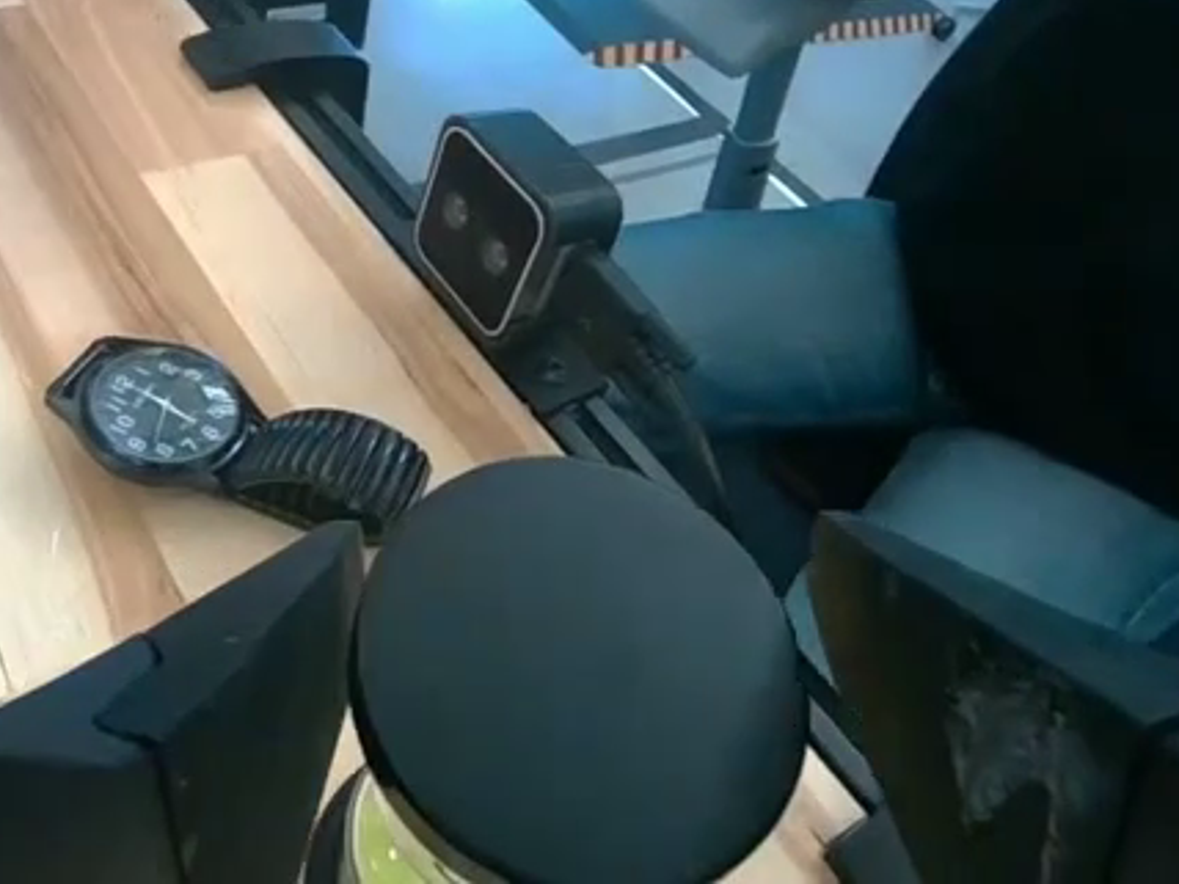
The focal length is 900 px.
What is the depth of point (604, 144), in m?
1.846
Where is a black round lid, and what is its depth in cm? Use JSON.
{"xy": [579, 623], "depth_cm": 8.9}
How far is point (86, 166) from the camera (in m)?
0.262
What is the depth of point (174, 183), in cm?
26.6
